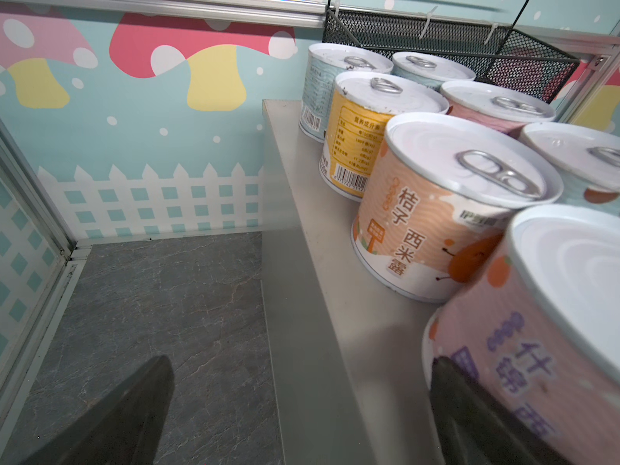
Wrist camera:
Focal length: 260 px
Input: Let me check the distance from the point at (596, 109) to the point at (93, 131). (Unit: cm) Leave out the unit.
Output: 109.1
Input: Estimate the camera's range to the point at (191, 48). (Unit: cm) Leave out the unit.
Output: 40.9
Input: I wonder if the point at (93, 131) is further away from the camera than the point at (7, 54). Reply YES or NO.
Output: YES.
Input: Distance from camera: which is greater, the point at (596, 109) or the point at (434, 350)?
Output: point at (596, 109)
